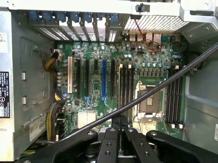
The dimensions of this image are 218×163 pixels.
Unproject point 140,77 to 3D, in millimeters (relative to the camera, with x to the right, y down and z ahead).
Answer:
(80, -14, 335)

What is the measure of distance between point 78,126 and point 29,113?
13.1cm

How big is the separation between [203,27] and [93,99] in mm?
264

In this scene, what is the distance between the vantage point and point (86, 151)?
0.099 meters

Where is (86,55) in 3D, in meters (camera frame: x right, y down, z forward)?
(-0.055, -0.068, 0.327)

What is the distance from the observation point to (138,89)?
0.335 metres

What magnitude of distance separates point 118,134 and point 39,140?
8.46 inches

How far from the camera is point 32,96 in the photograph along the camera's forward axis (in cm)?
23.1

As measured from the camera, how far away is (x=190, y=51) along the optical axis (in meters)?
0.317

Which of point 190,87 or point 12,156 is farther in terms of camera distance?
point 190,87

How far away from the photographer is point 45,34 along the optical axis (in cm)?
26.4

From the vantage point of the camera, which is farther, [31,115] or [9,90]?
[31,115]

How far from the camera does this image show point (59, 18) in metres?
0.203

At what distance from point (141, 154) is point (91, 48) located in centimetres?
28.4

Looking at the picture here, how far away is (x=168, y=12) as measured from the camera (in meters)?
0.177

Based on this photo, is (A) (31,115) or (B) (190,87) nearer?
(A) (31,115)

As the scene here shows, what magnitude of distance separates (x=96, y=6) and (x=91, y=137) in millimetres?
157

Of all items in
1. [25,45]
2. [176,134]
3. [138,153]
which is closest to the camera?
[138,153]

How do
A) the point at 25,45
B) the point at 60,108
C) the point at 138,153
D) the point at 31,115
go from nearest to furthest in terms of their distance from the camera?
the point at 138,153 → the point at 25,45 → the point at 31,115 → the point at 60,108

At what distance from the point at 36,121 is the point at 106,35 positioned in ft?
0.695

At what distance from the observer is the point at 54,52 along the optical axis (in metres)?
0.269

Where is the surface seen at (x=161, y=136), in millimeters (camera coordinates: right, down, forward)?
(40, 41, 101)

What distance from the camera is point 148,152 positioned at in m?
0.078
